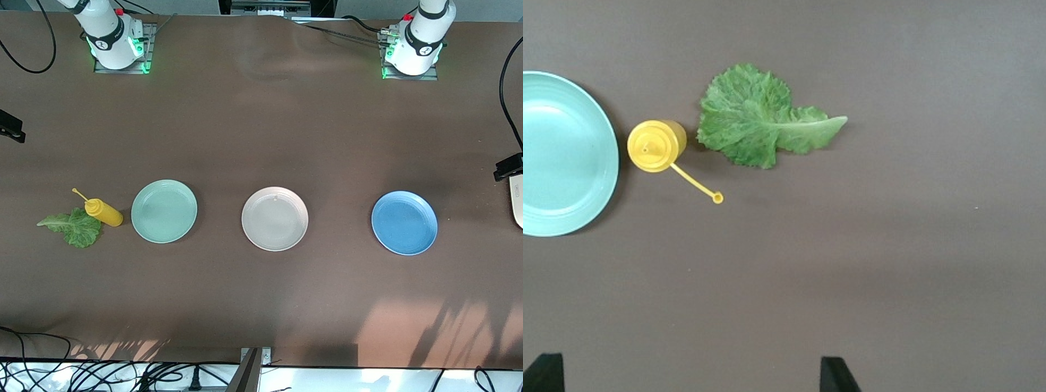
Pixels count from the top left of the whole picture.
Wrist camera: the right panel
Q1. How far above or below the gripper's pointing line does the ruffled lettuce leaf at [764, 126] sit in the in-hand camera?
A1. up 11.3 centimeters

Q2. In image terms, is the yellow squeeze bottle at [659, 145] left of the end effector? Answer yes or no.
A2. yes

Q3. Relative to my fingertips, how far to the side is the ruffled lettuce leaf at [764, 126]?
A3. right 6.0 centimeters

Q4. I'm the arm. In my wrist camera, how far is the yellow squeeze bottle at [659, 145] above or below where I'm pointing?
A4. up 8.8 centimeters

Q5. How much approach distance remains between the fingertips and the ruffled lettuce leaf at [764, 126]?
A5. 37.4 centimeters

